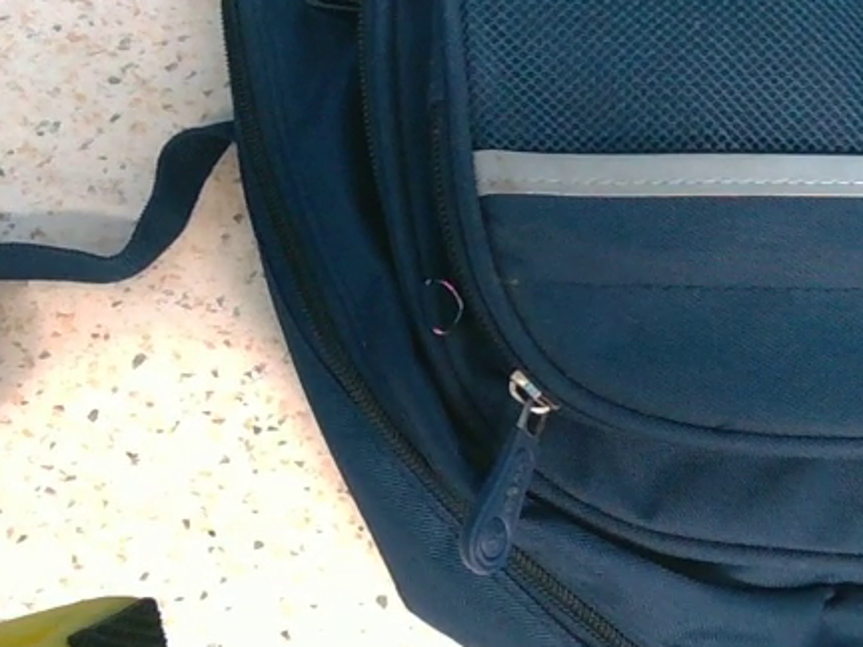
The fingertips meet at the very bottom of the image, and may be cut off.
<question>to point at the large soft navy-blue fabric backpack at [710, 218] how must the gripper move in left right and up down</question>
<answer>36 mm to the right, 24 mm up</answer>
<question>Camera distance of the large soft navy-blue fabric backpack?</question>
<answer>About 164 mm</answer>
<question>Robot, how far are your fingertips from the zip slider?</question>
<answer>About 64 mm</answer>
